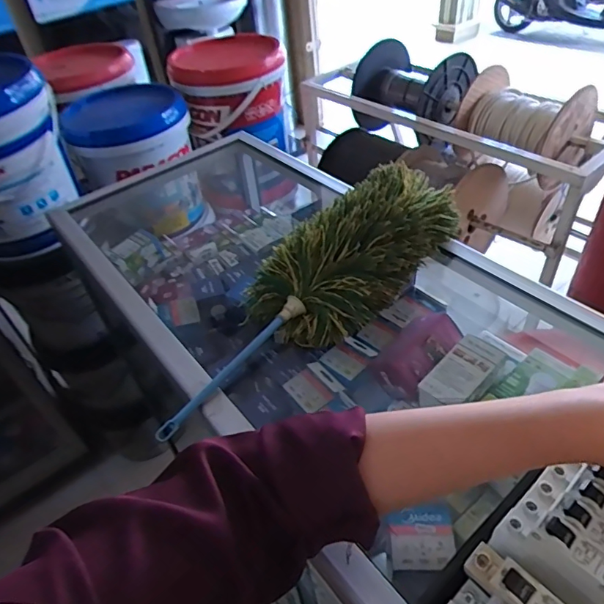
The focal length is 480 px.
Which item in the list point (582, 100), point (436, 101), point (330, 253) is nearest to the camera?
point (330, 253)

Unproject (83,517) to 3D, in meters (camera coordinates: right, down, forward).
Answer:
(-0.123, 0.121, 0.270)

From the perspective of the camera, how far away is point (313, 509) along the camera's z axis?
0.284 metres

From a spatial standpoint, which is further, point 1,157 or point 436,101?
point 436,101

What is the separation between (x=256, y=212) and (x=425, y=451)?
79.6 cm

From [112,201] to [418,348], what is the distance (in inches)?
23.00

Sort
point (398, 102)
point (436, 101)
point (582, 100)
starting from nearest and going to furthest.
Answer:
point (582, 100), point (436, 101), point (398, 102)

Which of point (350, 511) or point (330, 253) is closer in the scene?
point (350, 511)

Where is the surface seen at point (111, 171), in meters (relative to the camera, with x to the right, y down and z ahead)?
(-0.484, -0.329, 1.217)

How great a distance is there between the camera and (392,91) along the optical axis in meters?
1.593

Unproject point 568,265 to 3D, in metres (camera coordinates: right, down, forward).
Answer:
(0.977, -0.133, 1.763)

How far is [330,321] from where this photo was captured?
0.521m

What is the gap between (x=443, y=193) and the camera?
24.07 inches

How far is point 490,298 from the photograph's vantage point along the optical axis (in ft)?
3.494

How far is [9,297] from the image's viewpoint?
4.031 feet

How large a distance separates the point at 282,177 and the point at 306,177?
0.132 metres

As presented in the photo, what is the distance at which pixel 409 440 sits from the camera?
0.916 ft

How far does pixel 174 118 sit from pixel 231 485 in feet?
3.367

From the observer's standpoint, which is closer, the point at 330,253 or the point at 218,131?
the point at 330,253

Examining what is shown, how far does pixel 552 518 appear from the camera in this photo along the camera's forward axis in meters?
0.273

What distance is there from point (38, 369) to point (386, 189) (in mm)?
1271

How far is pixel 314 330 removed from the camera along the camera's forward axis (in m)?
0.515

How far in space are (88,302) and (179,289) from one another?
467 millimetres
